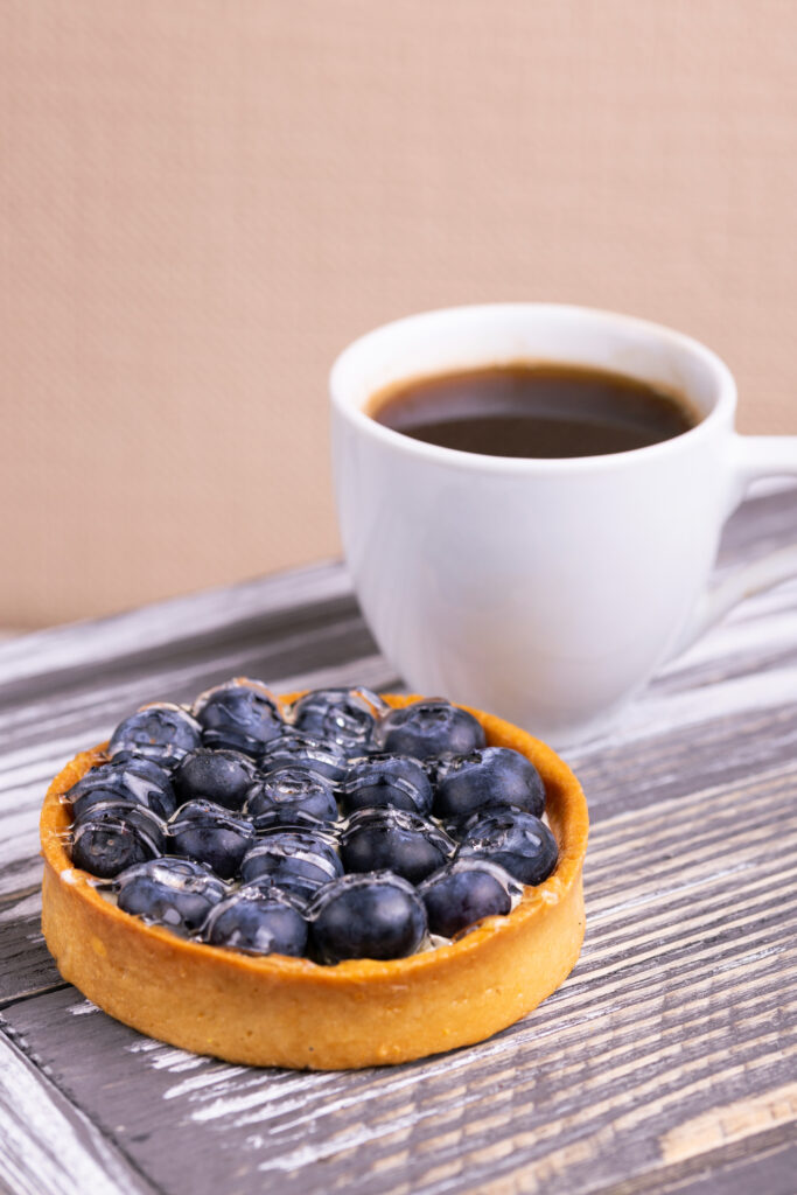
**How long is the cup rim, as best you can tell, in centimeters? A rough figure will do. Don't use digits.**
seven centimetres

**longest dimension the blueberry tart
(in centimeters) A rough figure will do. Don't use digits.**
eight centimetres

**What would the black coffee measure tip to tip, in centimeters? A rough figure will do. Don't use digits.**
six centimetres

